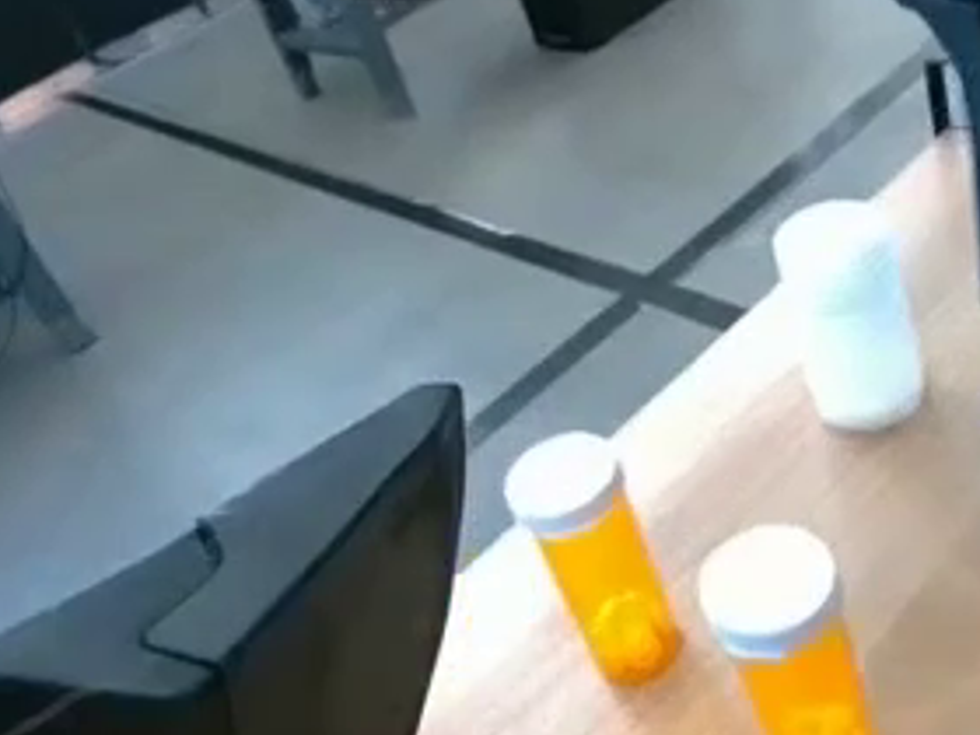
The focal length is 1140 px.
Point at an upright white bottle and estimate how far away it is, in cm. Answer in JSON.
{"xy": [852, 313], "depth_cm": 31.0}
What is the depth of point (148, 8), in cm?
482.7
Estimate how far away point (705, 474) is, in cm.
32.9
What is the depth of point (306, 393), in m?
2.336
